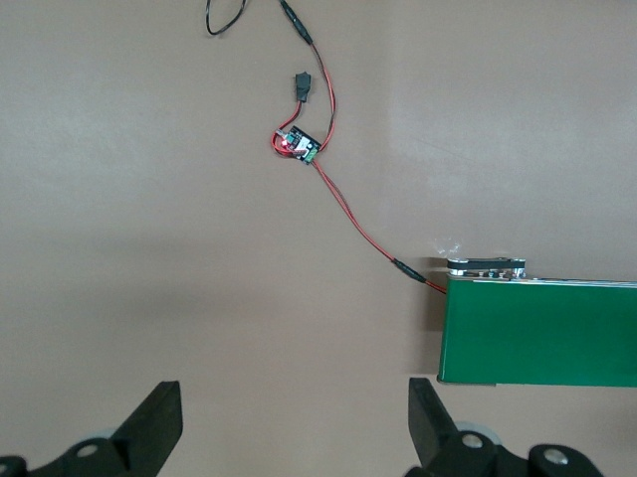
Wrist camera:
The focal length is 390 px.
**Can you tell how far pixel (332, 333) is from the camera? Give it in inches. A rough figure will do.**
Looks like 24 inches.

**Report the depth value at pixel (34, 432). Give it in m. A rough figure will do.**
It's 0.61 meters away.

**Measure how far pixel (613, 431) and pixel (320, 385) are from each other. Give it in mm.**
Around 496 millimeters.

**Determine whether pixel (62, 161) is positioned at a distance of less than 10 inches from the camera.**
No.

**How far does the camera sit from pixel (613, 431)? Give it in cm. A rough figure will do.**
Around 64 centimeters.

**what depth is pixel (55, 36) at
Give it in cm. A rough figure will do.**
Approximately 53 centimeters.

